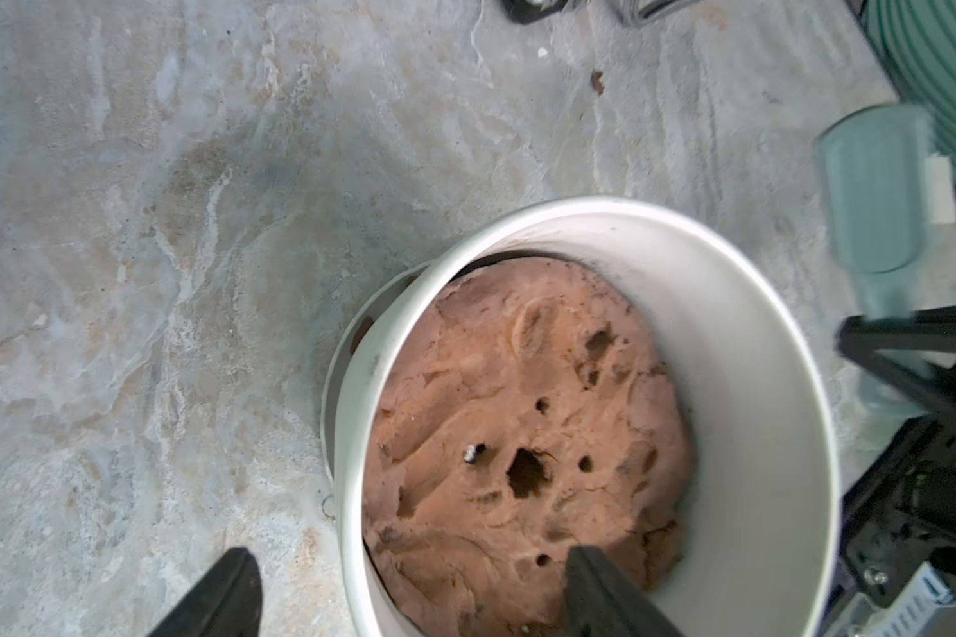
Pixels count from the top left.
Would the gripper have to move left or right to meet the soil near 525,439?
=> Right.
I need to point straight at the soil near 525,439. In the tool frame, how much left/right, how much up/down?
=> 5.2 centimeters right / 5.2 centimeters down.
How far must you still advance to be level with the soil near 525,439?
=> Around 9.7 centimeters.
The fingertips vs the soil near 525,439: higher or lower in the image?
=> Lower.
